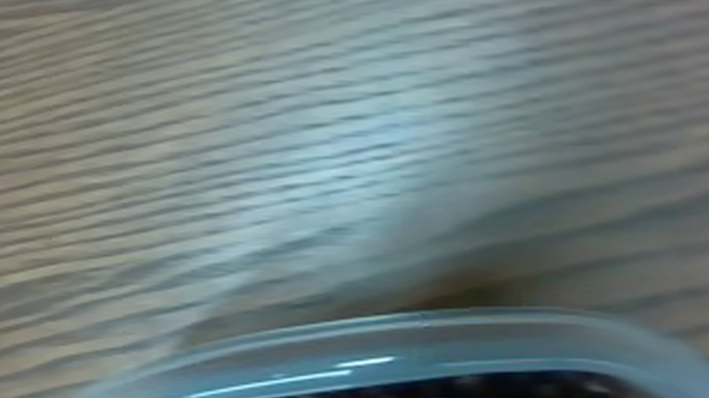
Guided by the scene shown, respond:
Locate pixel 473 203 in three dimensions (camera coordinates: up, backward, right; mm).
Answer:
(-2, -204, 32)

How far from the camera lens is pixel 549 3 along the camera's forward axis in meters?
0.204

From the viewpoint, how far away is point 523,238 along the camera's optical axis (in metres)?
0.202

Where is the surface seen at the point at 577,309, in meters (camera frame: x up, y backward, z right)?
(-0.031, -0.200, 0.060)

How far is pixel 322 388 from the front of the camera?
0.436 ft

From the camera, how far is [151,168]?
21.2 centimetres

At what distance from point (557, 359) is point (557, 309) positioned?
0.242ft

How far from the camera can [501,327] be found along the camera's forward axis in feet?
0.433

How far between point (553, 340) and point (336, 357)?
0.039 meters

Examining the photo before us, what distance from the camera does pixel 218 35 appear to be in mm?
211

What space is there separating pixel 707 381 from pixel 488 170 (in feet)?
0.287

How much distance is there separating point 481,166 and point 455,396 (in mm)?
69

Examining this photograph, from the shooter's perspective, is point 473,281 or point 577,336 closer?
point 577,336

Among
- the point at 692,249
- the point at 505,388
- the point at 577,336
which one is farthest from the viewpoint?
the point at 692,249

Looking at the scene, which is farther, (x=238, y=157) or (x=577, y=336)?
(x=238, y=157)

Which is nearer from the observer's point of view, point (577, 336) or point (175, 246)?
point (577, 336)

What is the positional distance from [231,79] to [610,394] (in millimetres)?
131

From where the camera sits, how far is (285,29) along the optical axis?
20.9 centimetres

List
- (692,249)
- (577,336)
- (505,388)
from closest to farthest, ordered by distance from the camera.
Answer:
1. (577,336)
2. (505,388)
3. (692,249)

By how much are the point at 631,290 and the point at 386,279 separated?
6.5 cm

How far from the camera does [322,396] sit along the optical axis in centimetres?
16.7

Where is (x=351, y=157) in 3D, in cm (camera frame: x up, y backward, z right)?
(1.2, -20.7, -0.2)

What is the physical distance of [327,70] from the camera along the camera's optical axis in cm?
20.8
